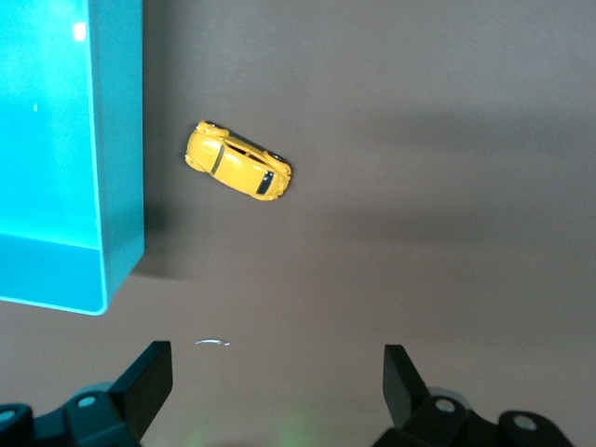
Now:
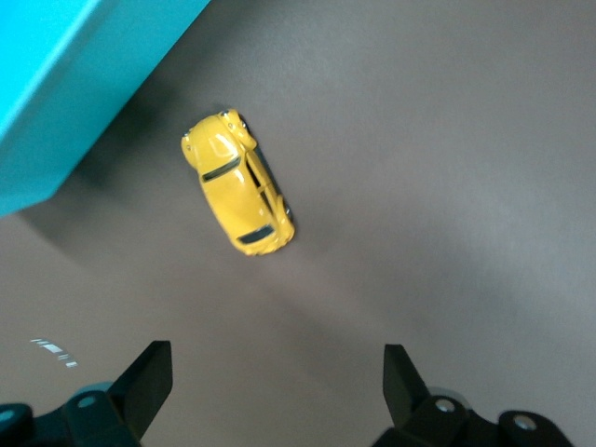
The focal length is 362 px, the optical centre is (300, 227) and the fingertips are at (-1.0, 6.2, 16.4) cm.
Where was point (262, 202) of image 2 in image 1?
[253, 161]
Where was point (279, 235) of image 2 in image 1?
[280, 173]
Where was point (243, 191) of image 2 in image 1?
[238, 162]
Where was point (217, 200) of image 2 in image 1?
[229, 179]
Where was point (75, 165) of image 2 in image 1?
[143, 223]
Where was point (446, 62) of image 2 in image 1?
out of view
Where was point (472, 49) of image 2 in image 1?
out of view
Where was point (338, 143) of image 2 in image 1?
[274, 93]
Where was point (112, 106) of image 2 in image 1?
[136, 171]
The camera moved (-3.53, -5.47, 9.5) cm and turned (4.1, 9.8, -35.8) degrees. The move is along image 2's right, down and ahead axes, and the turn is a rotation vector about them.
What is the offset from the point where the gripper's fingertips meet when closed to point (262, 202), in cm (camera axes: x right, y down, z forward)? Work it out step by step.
Same point in image 1: (253, 161)
Lens distortion: small
With the camera's turn undone = (253, 161) rotated by (-4.1, -9.8, 35.8) degrees = (234, 150)
Disparity in y = 150 - 202 = -52 px
Pixels from centre = 150 - 227 = -77 px
Depth = (focal length * move down - pixels from centre * move ahead) / disparity = (362 * (-5.47) - (-77) * 9.5) / (-52) = (-1980.14 - (-731.5)) / (-52) = -1248.64 / (-52) = 24.0 cm
Right of the camera = (x - centre x) * depth / focal length = (262 - 300) * 24.0 / 362 = -2.5 cm
Down from the camera = (y - centre y) * depth / focal length = (202 - 227) * 24.0 / 362 = -1.7 cm
Offset = (right, down, depth) - fingertips = (-2.5, -1.7, 24.0) - (-1.0, 6.2, 16.4) = (-1.5, -7.9, 7.6) cm
Would closing now pinch that exact spot? no
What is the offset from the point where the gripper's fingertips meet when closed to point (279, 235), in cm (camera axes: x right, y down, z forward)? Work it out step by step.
Same point in image 1: (280, 173)
Lens distortion: small
With the camera's turn undone = (280, 173) rotated by (-4.1, -9.8, 35.8) degrees = (249, 177)
Disparity in y = 177 - 235 = -58 px
Pixels from centre = 177 - 227 = -50 px
Depth = (focal length * move down - pixels from centre * move ahead) / disparity = (362 * (-5.47) - (-50) * 9.5) / (-58) = (-1980.14 - (-475)) / (-58) = -1505.14 / (-58) = 26.0 cm
Right of the camera = (x - centre x) * depth / focal length = (279 - 300) * 26.0 / 362 = -1.5 cm
Down from the camera = (y - centre y) * depth / focal length = (235 - 227) * 26.0 / 362 = 0.6 cm
Offset = (right, down, depth) - fingertips = (-1.5, 0.6, 26.0) - (-1.0, 6.2, 16.4) = (-0.5, -5.6, 9.6) cm
Would closing now pinch that exact spot? no
